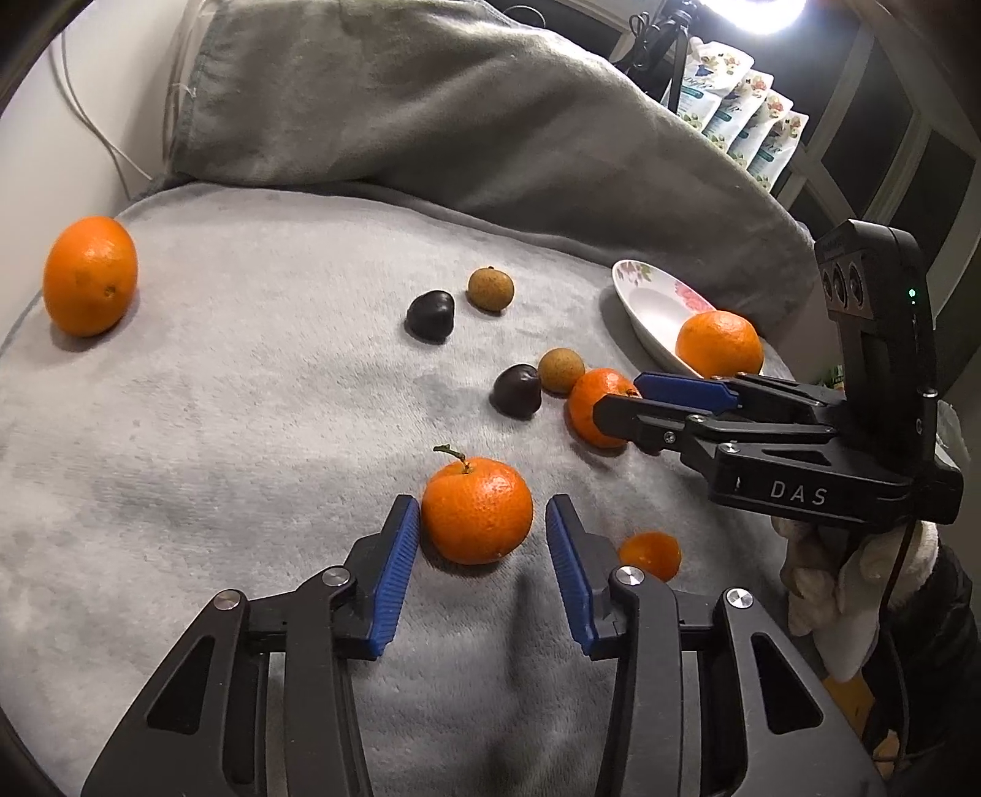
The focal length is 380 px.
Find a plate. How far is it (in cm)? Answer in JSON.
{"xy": [659, 303], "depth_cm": 32.9}
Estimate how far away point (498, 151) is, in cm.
28.1
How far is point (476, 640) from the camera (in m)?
0.105
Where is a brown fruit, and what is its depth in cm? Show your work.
Location: (488, 289)
Edges: (469, 279), (511, 300)
Size in the image = sqrt((511 - 469)^2 + (300 - 279)^2) = 47 px
Real size ≈ 2.9 cm
Depth = focal length * real size / size in the image = 380 * 2.9 / 47 = 23.4 cm
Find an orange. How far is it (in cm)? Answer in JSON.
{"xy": [478, 510], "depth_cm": 10.6}
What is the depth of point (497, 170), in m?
0.298
